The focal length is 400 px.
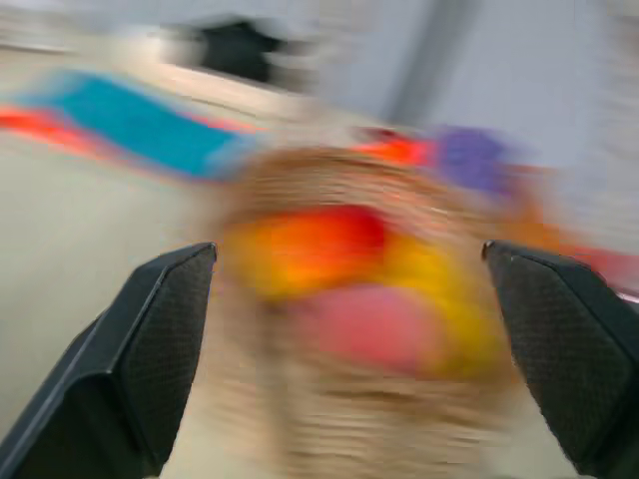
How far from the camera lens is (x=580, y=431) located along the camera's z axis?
0.066 metres

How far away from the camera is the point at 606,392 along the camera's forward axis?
6.1cm

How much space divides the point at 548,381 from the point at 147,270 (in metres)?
0.079

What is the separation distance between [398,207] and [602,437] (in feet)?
0.712

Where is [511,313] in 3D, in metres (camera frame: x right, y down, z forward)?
(0.045, 0.017, 0.090)

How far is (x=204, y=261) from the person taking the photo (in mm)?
93

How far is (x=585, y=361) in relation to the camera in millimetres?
65

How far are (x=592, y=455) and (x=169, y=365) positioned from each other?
7.3cm

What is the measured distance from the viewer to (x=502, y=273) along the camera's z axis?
0.309 feet

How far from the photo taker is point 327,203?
27.1cm

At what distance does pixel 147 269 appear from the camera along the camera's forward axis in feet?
0.243

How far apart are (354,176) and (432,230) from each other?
6.5 centimetres

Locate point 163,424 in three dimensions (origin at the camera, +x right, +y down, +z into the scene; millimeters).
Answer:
(-26, 32, 68)

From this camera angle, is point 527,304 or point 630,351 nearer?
point 630,351

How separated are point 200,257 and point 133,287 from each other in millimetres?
21

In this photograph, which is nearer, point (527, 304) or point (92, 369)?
point (92, 369)

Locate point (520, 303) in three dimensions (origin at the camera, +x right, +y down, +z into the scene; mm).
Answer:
(45, 14, 86)

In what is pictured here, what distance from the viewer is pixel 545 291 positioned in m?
0.076

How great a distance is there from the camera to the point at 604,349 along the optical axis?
61mm

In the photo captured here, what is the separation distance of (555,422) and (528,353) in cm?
1.4
